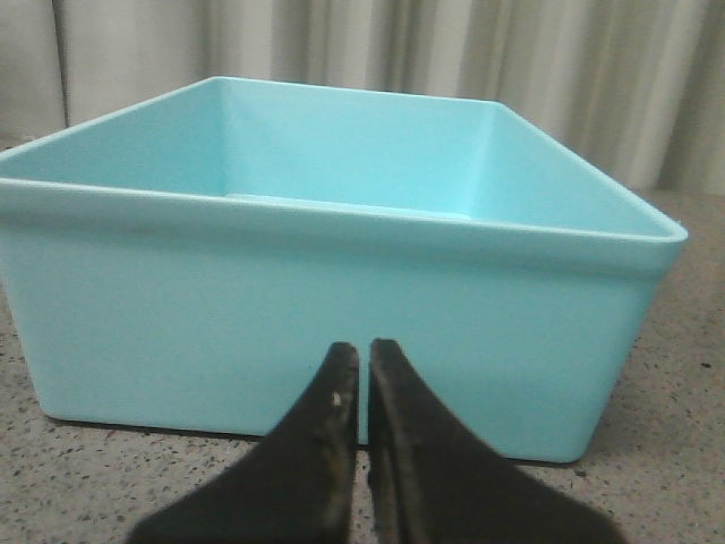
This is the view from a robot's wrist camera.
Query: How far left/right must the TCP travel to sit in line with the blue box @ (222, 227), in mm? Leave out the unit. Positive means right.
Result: -44
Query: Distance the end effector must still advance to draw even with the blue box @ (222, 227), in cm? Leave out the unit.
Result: 7.6
